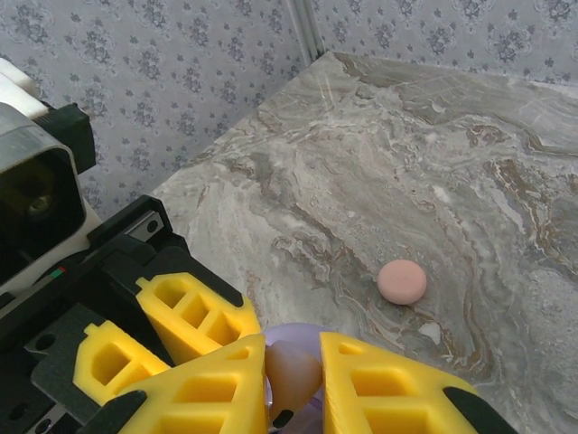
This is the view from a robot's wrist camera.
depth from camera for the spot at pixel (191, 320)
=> The camera sees the spot at pixel (191, 320) at a depth of 13.0 cm.
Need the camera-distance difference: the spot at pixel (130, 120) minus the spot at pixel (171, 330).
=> The depth gap between the spot at pixel (171, 330) and the farther spot at pixel (130, 120) is 52.3 cm.
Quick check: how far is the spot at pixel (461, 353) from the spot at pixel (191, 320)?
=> The distance separating the spot at pixel (461, 353) and the spot at pixel (191, 320) is roughly 28.3 cm.
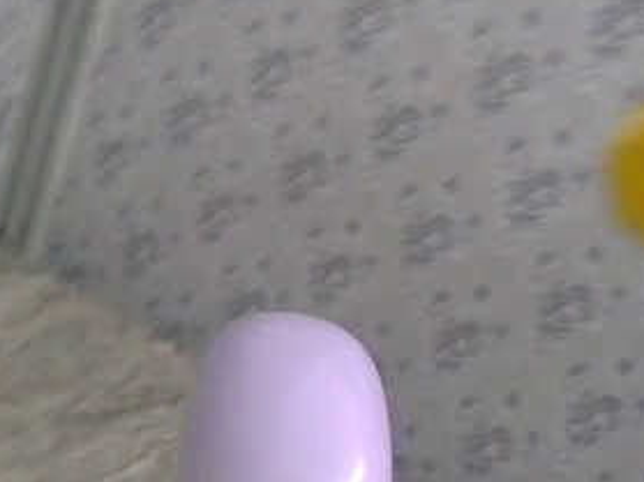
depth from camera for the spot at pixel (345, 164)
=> The camera sees the spot at pixel (345, 164) at a depth of 73.9 cm.
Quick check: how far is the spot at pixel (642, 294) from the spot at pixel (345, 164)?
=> The distance separating the spot at pixel (642, 294) and the spot at pixel (345, 164) is roughly 24.4 cm.
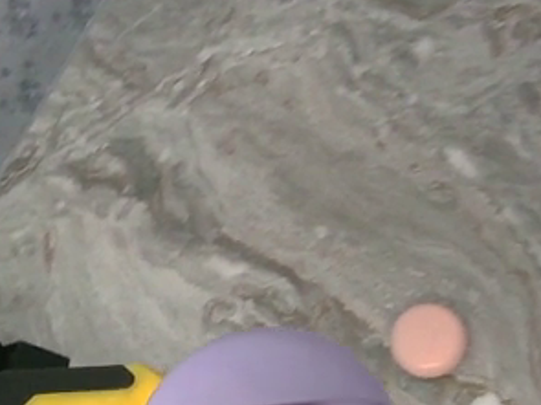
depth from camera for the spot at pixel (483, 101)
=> The camera sees the spot at pixel (483, 101) at a depth of 54.5 cm.
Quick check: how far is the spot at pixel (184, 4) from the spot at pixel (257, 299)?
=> The distance separating the spot at pixel (184, 4) and the spot at pixel (257, 299) is roughly 33.6 cm.
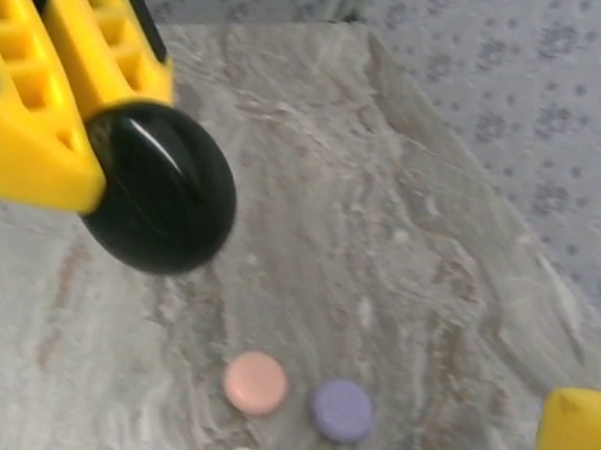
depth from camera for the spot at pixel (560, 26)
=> The camera sees the spot at pixel (560, 26) at a depth of 65.8 cm.
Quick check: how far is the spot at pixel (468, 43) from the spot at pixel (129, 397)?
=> The distance separating the spot at pixel (468, 43) and the spot at pixel (129, 397) is roughly 59.2 cm.
